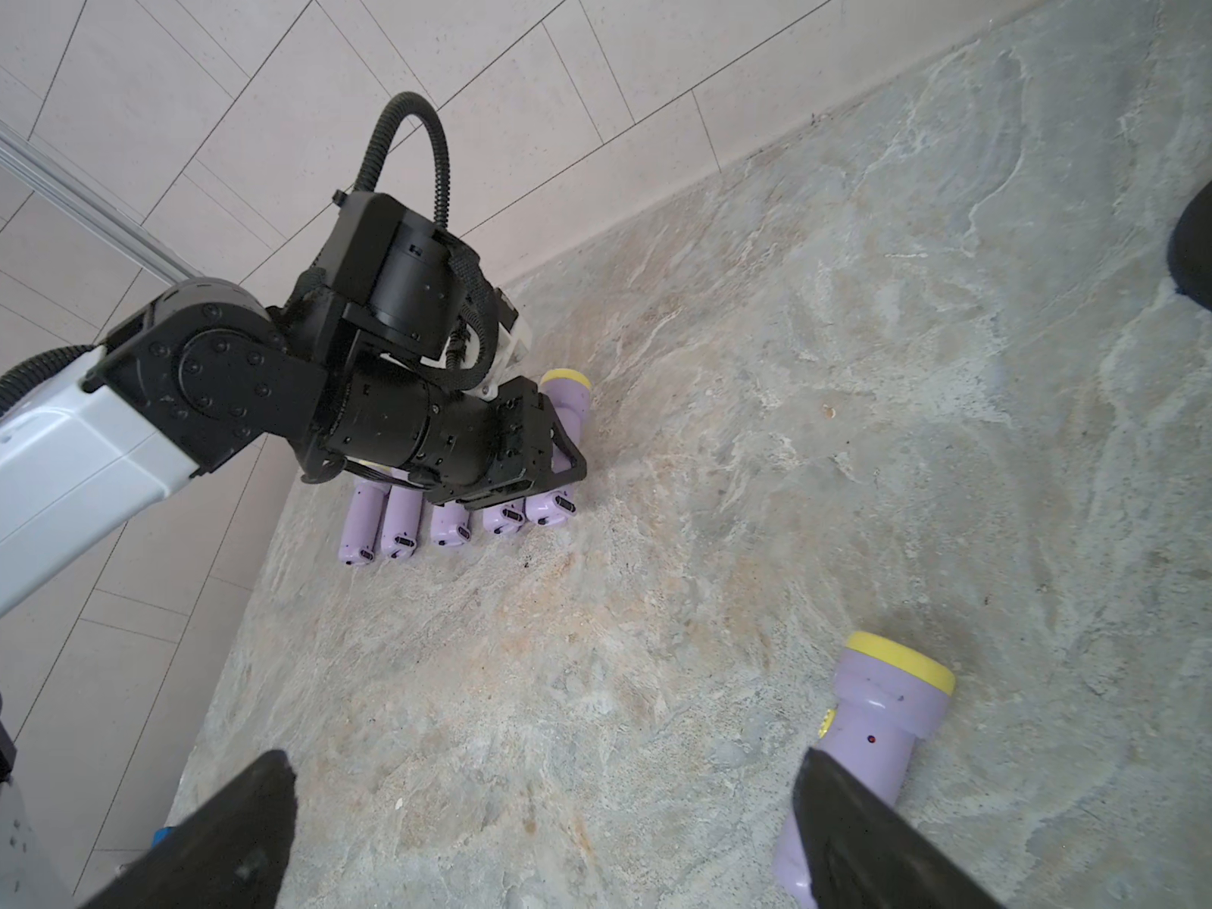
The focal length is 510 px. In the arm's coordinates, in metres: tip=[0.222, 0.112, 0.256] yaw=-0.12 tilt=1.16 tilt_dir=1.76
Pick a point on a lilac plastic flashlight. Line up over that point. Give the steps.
Lilac plastic flashlight: at (894, 686)
Spot straight below the gripper: (822, 829)
Error right in the picture: about 0.054 m
Error up in the picture: about 0.050 m
Picture right, in the arm's axes = (cos(yaw), sin(yaw)) = (cos(-0.12), sin(-0.12)) = (0.993, -0.120)
Picture up, in the arm's axes = (-sin(yaw), cos(yaw)) = (0.120, 0.993)
Move = error right * picture right + error up * picture up = 0.054 * (0.993, -0.120) + 0.050 * (0.120, 0.993) = (0.060, 0.043) m
Target = tip + move = (0.222, 0.112) + (0.060, 0.043) = (0.282, 0.155) m
Distance to move = sqrt(0.060^2 + 0.043^2) = 0.074 m
Lined up before moving (within 0.02 m)? 0.074 >= 0.02, so no
